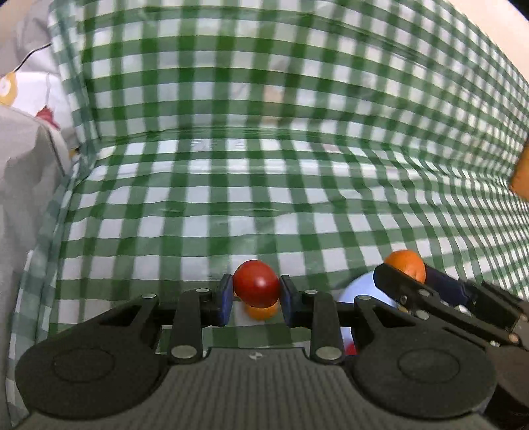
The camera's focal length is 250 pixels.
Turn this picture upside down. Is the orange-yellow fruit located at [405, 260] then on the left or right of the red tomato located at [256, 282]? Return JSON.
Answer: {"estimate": "left"}
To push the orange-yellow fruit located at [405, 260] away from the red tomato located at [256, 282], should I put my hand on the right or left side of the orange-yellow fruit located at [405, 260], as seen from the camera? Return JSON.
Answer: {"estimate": "left"}
